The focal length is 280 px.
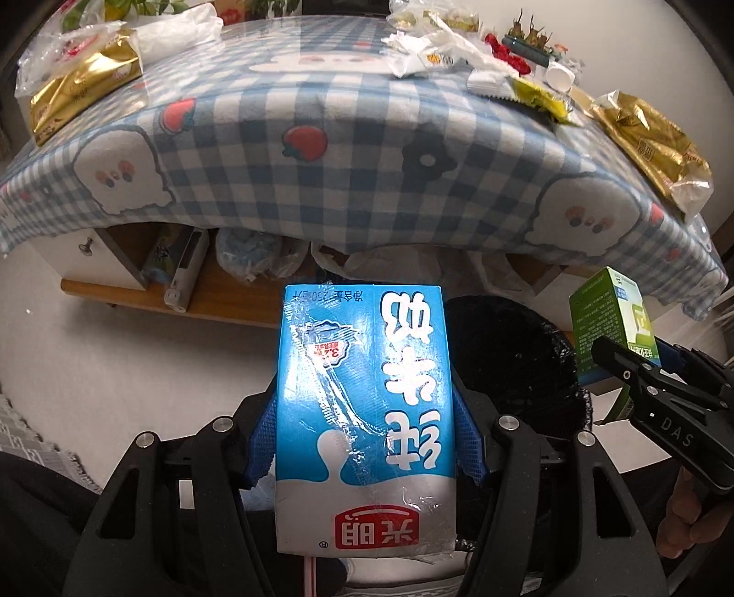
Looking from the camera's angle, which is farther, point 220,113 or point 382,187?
point 382,187

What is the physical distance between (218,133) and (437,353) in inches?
5.93

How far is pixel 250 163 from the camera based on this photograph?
135 millimetres

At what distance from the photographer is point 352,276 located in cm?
36.0

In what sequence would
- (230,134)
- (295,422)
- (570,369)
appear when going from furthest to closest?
(570,369) → (230,134) → (295,422)

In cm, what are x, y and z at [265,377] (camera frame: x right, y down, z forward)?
(-18.2, 13.8, 48.4)

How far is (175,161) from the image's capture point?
0.13 metres

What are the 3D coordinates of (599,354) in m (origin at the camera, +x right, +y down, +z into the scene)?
(0.147, 0.033, 0.129)

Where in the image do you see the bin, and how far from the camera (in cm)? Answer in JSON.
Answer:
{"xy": [519, 357], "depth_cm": 33.4}

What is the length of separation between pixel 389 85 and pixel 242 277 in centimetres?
30.9

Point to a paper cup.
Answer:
(559, 76)

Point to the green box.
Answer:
(609, 331)

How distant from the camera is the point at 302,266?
391mm

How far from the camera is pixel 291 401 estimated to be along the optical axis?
0.299 ft

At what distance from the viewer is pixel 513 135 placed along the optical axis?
114 millimetres

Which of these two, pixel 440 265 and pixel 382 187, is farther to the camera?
pixel 440 265

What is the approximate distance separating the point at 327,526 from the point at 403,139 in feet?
0.54

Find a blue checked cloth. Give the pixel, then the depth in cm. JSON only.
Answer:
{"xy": [349, 184], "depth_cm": 14.9}

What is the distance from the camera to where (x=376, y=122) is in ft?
0.38

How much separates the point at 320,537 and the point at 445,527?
0.04 metres

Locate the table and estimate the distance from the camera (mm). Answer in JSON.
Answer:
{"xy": [252, 183], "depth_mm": 149}

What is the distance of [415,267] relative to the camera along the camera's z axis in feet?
1.08
